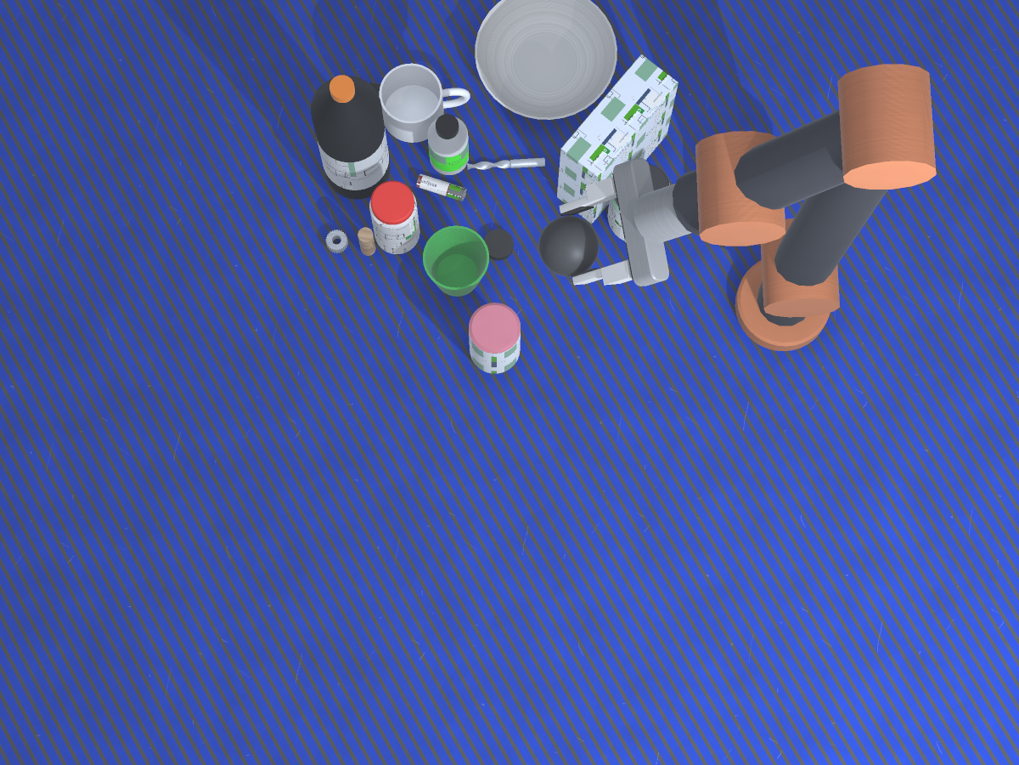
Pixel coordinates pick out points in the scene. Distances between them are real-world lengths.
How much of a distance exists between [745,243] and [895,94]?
301 mm

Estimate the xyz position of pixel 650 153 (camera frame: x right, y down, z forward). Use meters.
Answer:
(0.190, -0.307, 3.037)

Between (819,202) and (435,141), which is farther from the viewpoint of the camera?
(435,141)

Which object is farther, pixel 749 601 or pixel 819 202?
pixel 749 601

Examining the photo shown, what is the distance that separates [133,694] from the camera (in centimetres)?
287.7

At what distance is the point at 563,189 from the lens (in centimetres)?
297.7

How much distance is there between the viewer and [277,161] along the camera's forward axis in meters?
3.04

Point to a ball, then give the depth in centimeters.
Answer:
(568, 246), 265.9 centimeters

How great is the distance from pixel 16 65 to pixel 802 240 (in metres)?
1.13

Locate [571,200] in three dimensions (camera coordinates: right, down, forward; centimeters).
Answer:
(8.1, -24.1, 299.1)

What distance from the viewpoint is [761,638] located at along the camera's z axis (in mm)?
2897

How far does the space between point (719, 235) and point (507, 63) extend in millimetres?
693

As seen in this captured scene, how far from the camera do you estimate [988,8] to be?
3.09 meters

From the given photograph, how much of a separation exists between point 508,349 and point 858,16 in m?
0.70

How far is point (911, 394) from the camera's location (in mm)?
2969

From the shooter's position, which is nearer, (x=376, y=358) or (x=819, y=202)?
(x=819, y=202)

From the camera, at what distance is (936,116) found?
305.5 cm

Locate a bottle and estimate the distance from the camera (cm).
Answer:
[351,136], 279.1 cm

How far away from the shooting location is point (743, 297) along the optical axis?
296.1 centimetres
